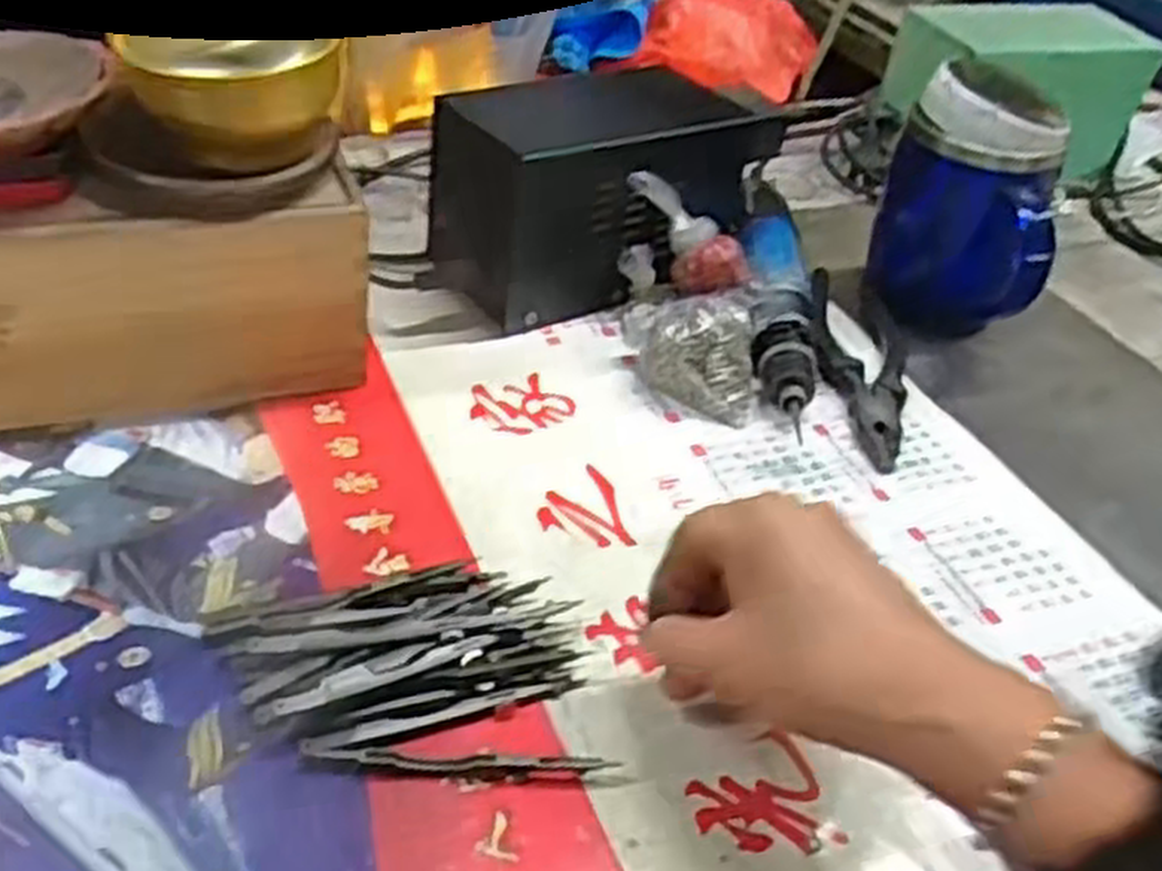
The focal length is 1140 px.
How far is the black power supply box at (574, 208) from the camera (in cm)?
63.7
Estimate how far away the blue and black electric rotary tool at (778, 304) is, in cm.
65.6
